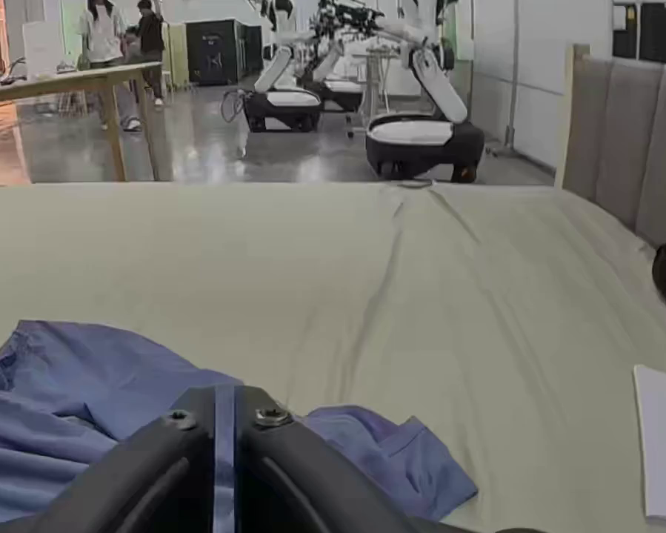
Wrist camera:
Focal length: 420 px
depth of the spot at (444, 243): 746 millimeters
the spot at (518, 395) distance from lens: 426 millimeters
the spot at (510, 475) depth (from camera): 339 millimeters
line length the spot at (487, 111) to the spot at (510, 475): 3593 millimeters
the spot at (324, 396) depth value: 418 millimeters
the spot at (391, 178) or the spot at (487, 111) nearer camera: the spot at (391, 178)
